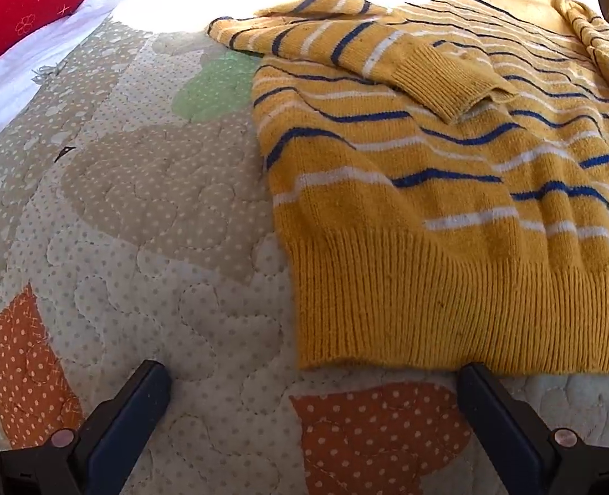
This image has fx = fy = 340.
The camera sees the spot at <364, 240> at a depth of 10.5 cm.
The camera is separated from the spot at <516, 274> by 10.4 cm.
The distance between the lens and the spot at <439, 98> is 15.4 cm.
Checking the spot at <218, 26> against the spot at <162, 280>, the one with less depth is the spot at <162, 280>.
